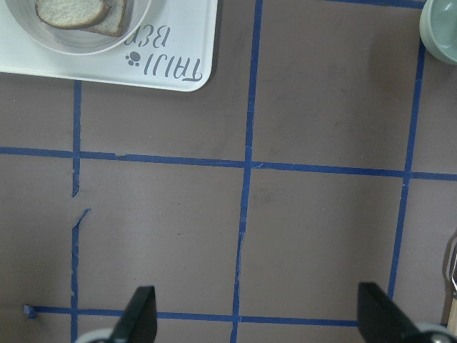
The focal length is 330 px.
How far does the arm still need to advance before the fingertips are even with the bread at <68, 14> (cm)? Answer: 27.9
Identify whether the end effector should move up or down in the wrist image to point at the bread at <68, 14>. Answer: up
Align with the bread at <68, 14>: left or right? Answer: left
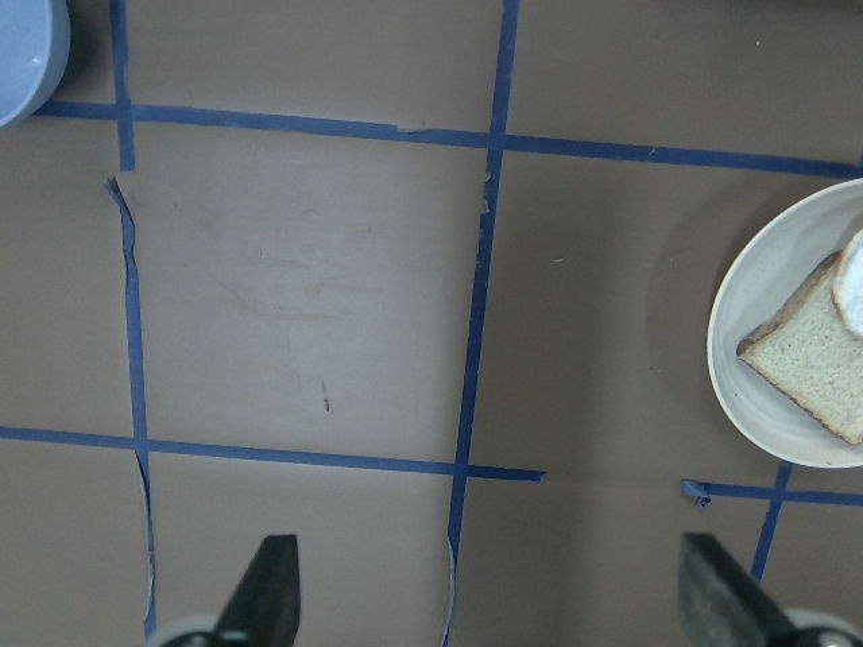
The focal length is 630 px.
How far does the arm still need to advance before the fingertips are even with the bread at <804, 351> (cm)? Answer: 26.3
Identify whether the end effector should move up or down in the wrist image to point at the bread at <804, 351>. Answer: up
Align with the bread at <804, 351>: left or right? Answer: right
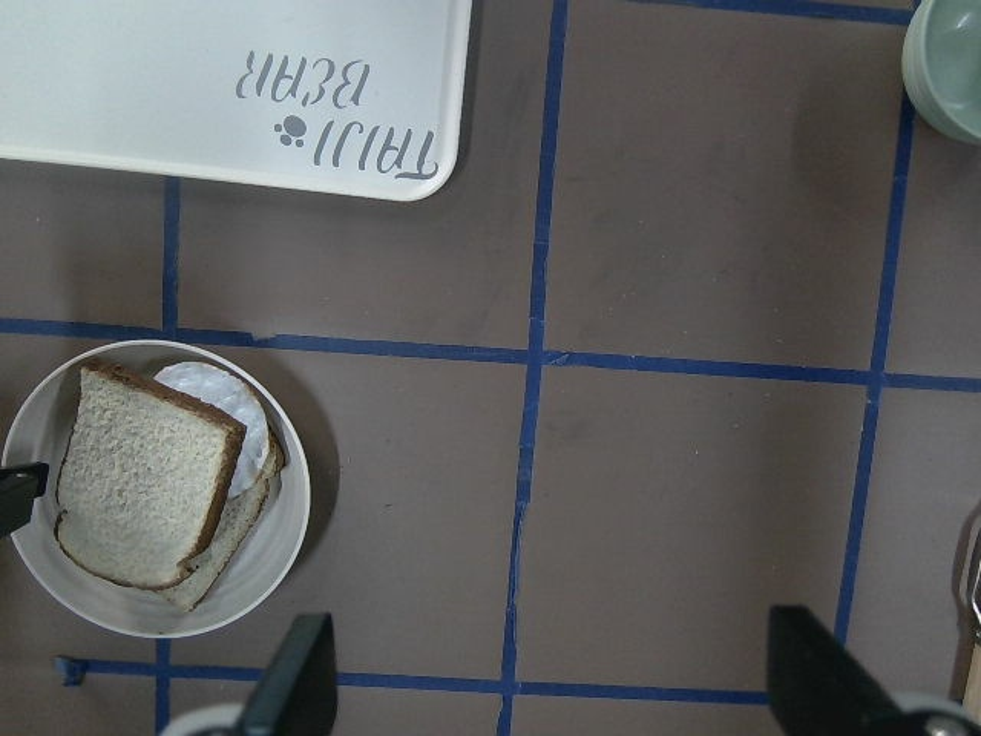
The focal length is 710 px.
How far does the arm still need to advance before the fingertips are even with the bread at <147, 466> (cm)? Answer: 28.0
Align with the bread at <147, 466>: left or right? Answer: left
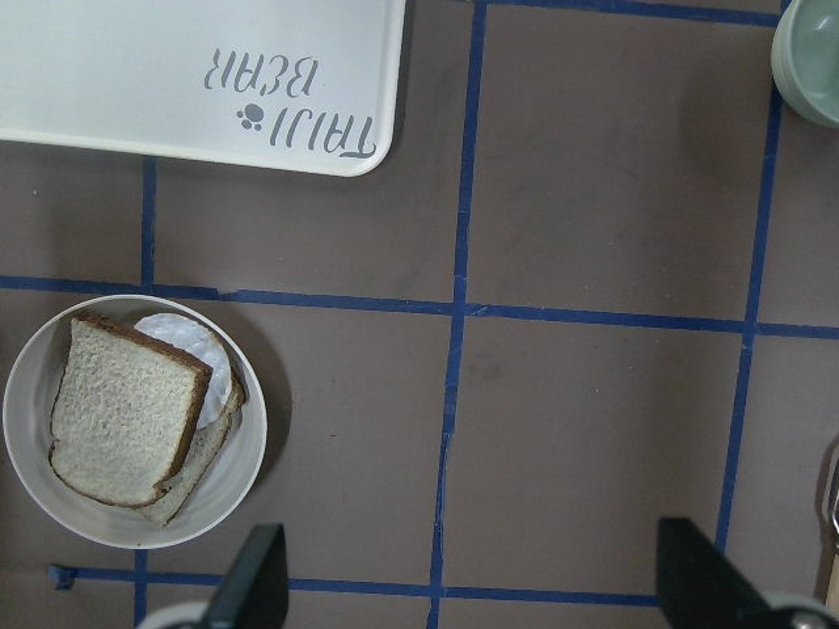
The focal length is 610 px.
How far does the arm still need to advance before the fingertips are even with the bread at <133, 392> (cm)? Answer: 27.9
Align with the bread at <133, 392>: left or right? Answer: left
